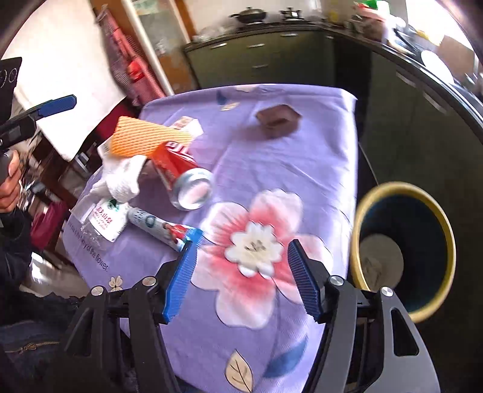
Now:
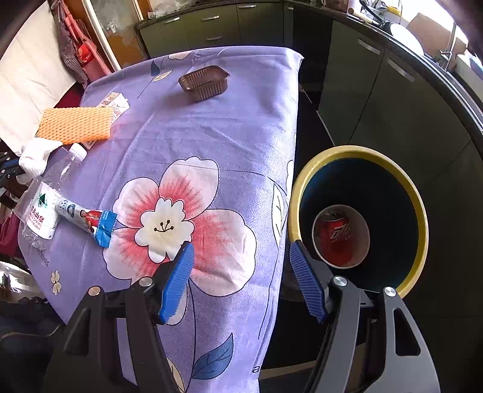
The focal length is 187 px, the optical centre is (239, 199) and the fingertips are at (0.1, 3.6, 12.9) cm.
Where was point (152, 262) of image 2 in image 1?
[244, 276]
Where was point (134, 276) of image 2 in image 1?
[222, 288]
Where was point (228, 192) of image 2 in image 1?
[311, 221]
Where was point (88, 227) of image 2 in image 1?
[171, 239]
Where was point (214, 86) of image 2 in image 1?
[289, 125]
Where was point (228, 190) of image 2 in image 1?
[310, 219]
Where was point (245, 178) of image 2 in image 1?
[323, 210]
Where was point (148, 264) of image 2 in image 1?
[237, 278]
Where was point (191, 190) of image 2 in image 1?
[279, 217]
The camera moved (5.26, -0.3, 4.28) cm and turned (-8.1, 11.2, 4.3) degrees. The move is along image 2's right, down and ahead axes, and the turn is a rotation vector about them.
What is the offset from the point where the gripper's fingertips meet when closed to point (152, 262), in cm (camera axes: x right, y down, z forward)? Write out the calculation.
Same point in image 1: (244, 276)
Lens distortion: too large to triangulate
Depth ≈ 15.4 cm
Right of the camera ≈ -8.1 cm
Down from the camera ≈ 5.9 cm
From the fingertips = (right, down, depth) - fingertips = (-8.1, 5.9, 15.4) - (0.1, 3.6, 12.9) = (-8.2, 2.3, 2.5) cm
Between the fingers? no
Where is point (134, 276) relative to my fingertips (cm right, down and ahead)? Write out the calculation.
Same point in image 1: (222, 288)
Lens distortion: too large to triangulate
Depth ≈ 14.9 cm
Right of the camera ≈ -10.3 cm
Down from the camera ≈ 7.5 cm
From the fingertips = (right, down, depth) - fingertips = (-10.3, 7.5, 14.9) - (0.1, 3.6, 12.9) = (-10.4, 3.9, 2.0) cm
Between the fingers? no
